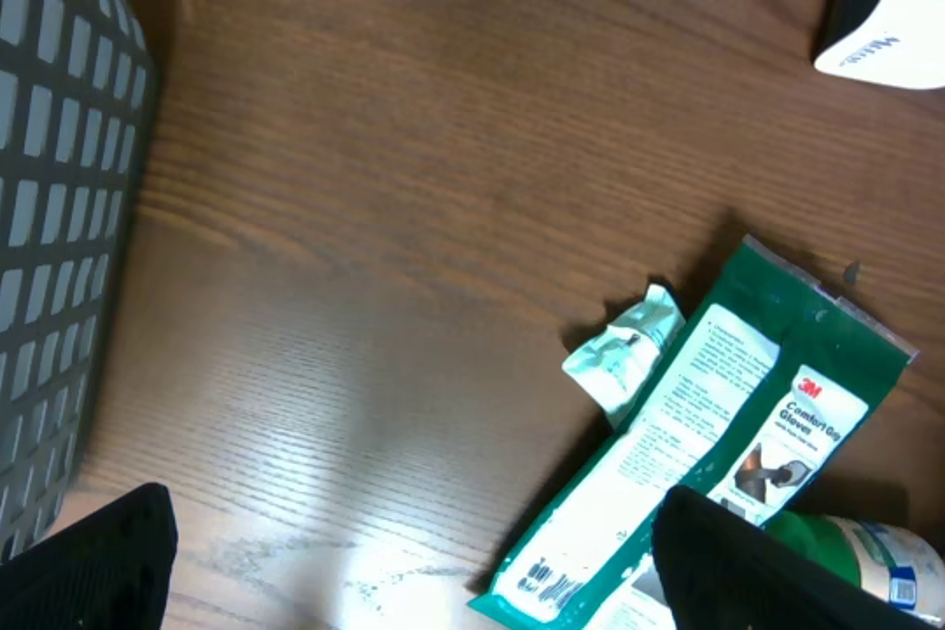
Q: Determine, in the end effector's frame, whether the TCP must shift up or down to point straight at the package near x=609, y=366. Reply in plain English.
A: Move the gripper down.
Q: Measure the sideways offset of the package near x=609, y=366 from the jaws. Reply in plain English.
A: Probably 12.7 cm right.
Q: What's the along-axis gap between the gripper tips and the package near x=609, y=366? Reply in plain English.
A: 23.5 cm more.
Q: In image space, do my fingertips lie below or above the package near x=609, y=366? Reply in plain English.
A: The fingertips appear below the package near x=609, y=366 in the photo.
